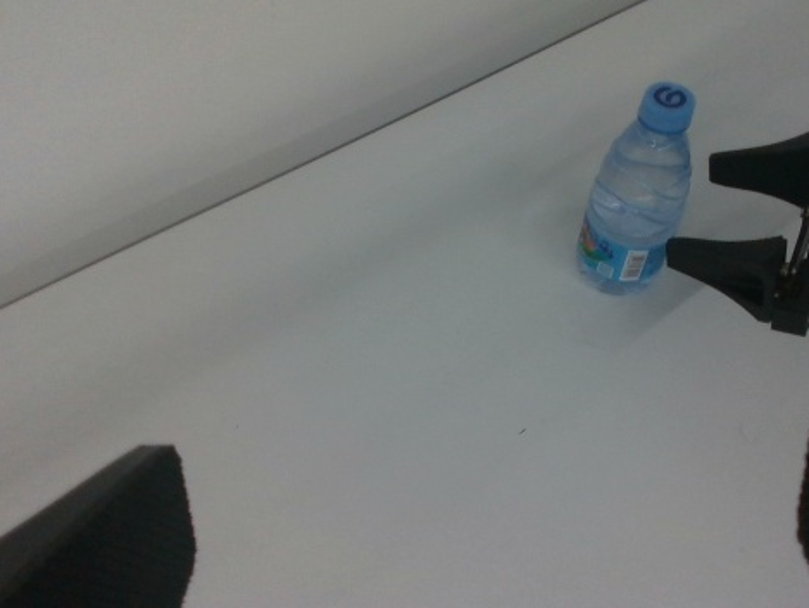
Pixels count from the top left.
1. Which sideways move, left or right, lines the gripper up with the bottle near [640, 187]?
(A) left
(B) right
B
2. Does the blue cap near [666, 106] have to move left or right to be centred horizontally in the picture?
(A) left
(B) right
A
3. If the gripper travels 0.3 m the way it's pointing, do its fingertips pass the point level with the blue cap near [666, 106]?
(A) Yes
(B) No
B
